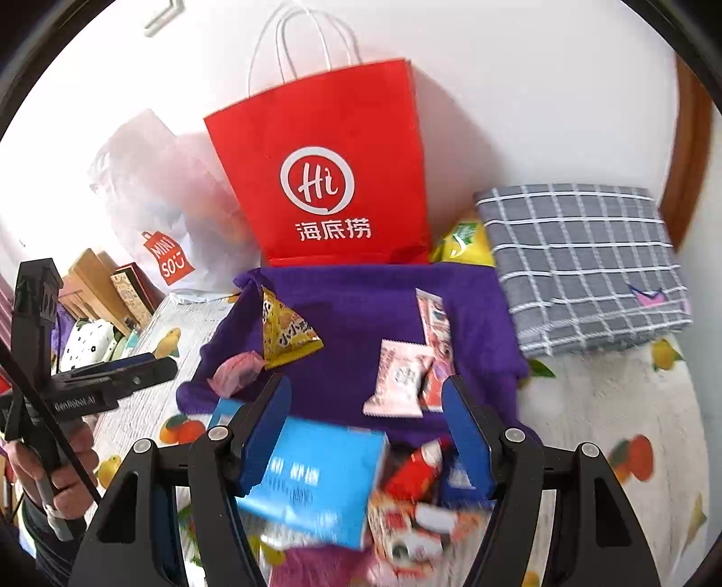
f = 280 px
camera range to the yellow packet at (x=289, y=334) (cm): 29.7
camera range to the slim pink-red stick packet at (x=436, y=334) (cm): 25.8
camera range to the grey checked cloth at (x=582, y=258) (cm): 26.9
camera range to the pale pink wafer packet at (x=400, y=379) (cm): 24.6
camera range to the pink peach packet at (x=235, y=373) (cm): 26.9
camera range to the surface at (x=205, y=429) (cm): 25.8
